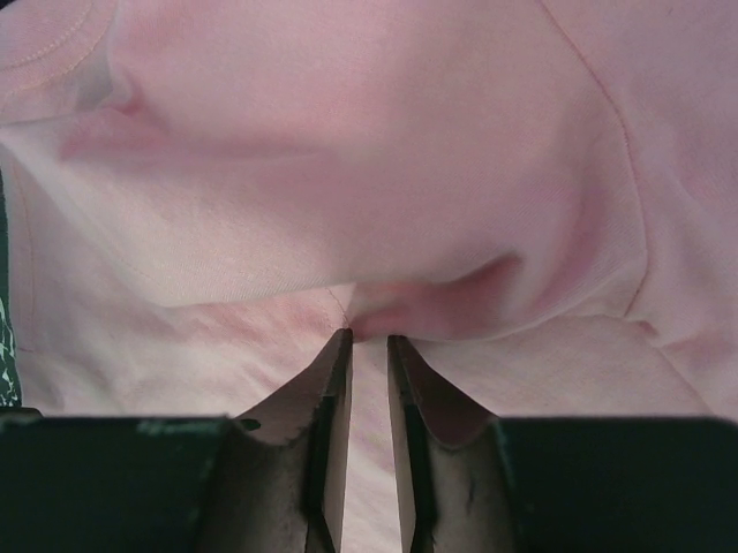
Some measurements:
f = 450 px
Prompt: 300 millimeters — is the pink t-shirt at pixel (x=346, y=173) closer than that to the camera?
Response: Yes

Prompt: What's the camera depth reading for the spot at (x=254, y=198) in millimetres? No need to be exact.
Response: 124 millimeters

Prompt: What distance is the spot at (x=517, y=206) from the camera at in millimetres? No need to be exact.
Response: 115 millimeters

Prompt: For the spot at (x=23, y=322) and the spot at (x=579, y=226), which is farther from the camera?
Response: The spot at (x=23, y=322)

